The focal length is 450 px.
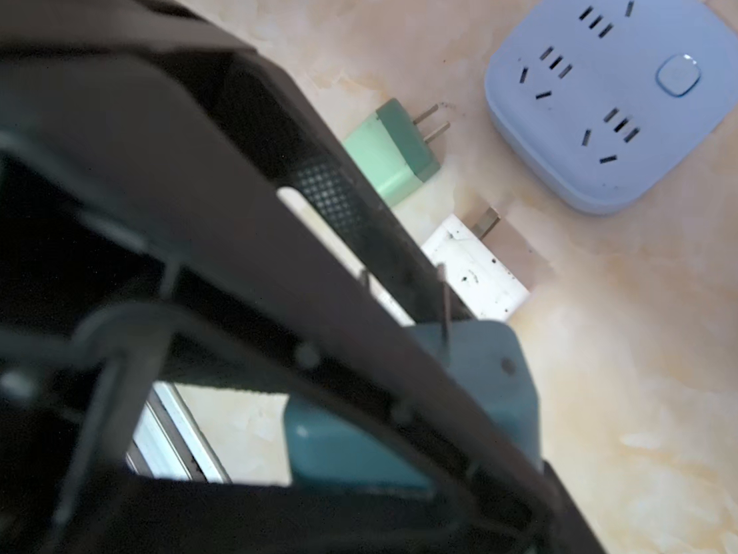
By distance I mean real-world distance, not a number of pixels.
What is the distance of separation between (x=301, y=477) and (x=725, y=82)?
8.68 inches

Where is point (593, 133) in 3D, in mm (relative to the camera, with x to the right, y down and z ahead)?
(104, -61, 190)

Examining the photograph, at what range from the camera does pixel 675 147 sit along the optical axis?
7.02 inches

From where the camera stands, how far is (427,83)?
0.821 feet

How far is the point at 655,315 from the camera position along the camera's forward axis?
20.6cm

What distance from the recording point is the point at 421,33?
252 millimetres

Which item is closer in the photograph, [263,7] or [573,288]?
[573,288]

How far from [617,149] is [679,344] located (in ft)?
0.309

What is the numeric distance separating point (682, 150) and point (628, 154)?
0.073 feet

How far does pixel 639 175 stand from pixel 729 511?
0.150 metres

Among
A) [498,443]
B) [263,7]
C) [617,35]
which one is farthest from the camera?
[263,7]

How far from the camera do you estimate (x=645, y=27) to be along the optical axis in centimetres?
18.3

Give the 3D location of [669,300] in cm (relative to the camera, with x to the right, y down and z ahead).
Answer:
(14.7, 1.1, 20.4)

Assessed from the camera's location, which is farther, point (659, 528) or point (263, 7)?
point (263, 7)

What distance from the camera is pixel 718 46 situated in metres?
0.173

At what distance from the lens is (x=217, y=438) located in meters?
0.292

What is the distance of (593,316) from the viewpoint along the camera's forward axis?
0.710 feet

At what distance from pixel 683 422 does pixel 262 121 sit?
226mm

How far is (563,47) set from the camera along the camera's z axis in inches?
7.69

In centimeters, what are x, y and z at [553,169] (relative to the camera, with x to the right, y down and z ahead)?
(8.7, -4.7, 19.7)

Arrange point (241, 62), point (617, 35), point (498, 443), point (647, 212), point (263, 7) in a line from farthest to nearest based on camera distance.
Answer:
point (263, 7) > point (647, 212) > point (617, 35) > point (241, 62) > point (498, 443)

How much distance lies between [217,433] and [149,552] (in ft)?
0.803
